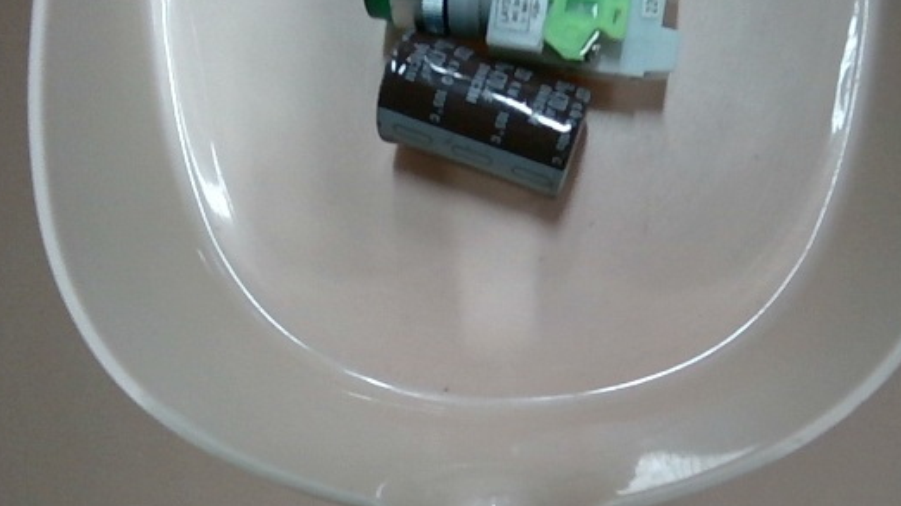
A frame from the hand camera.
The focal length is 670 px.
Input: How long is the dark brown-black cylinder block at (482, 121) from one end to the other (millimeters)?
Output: around 57mm
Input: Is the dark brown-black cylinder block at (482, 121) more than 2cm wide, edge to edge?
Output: yes
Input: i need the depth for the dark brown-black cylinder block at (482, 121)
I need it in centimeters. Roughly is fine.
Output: around 18cm
